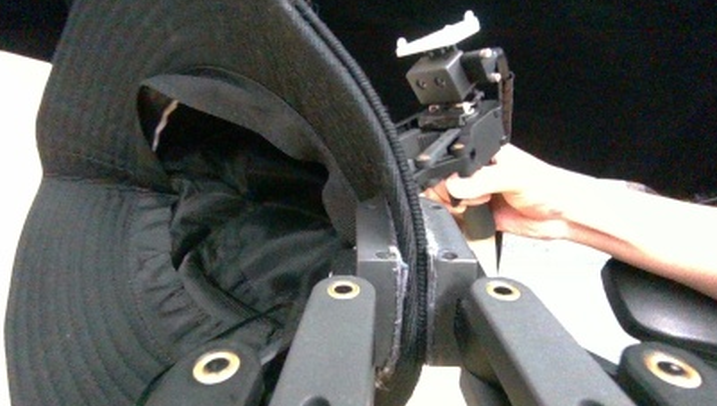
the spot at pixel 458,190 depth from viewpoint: 27.2cm
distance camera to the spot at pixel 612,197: 30.7cm
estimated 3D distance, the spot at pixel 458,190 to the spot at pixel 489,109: 5.9cm
